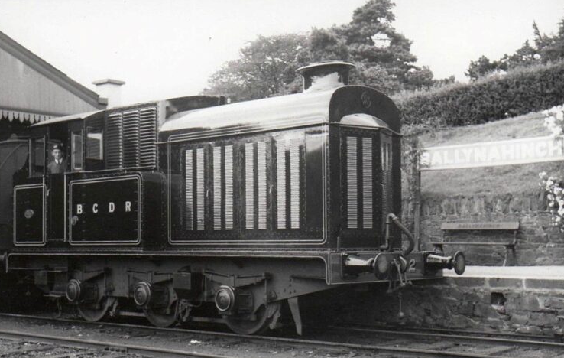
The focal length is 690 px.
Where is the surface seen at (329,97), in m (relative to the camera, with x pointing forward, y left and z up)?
(8.38, -0.58, 0.98)

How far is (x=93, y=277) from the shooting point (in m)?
10.5

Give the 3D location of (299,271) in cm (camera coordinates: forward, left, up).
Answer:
(837, -22, -112)

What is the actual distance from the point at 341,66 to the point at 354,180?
5.06 ft

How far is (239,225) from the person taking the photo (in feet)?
29.9

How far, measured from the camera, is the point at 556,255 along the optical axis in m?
13.4

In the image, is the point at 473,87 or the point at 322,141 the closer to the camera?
the point at 322,141

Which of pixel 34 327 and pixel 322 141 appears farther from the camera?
pixel 34 327

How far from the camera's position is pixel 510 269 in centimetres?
1156

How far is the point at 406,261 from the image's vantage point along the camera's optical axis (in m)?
8.66

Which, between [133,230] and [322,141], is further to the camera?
[133,230]

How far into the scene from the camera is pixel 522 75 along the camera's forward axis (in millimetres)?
19823

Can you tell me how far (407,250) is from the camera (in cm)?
852

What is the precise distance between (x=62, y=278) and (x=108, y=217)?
1618mm

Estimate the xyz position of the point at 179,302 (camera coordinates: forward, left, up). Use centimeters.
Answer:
(968, 143, -172)

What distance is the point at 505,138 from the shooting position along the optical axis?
17.9 metres

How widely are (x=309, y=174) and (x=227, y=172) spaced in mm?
1395

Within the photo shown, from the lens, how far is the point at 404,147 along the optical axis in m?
16.1

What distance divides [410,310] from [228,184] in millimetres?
3284

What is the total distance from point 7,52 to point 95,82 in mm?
3264

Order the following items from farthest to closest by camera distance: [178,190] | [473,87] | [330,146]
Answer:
[473,87], [178,190], [330,146]

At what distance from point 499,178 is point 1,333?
36.5ft

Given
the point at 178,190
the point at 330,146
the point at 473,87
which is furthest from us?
the point at 473,87
